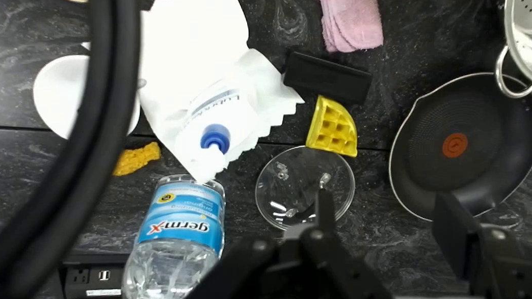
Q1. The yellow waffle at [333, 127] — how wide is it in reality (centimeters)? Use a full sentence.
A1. The width across the yellow waffle at [333, 127] works out to 7.1 cm.

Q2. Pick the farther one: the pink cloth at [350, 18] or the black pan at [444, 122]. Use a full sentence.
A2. When the pink cloth at [350, 18] and the black pan at [444, 122] are compared by camera distance, the farther is the black pan.

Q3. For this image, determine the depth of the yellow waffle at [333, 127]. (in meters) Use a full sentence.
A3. The camera is separated from the yellow waffle at [333, 127] by 0.561 m.

